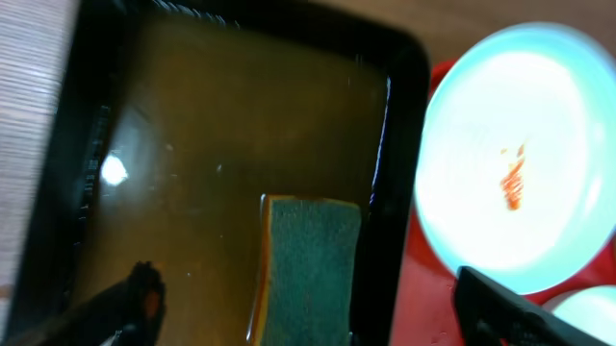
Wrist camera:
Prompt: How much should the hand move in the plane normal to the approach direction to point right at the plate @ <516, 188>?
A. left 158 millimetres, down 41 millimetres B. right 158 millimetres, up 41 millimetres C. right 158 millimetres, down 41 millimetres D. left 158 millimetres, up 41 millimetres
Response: C

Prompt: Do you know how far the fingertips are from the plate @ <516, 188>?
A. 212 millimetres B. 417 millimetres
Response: A

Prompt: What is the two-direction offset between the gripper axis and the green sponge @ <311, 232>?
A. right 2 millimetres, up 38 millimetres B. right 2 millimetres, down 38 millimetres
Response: B

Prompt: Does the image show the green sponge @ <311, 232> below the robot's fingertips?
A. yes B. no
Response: B

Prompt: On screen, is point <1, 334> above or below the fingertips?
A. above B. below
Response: B

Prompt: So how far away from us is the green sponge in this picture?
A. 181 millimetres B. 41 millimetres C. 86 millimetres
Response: A

